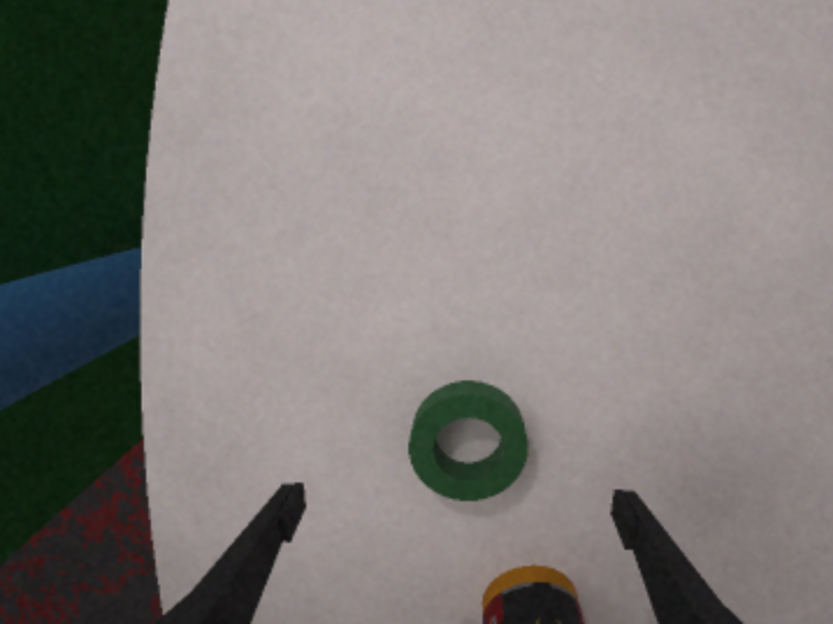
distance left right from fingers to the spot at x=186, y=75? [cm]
13.1 centimeters to the left
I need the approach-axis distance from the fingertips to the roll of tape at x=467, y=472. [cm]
12.4 centimeters
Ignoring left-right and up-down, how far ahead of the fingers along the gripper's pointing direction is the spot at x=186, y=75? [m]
0.137 meters
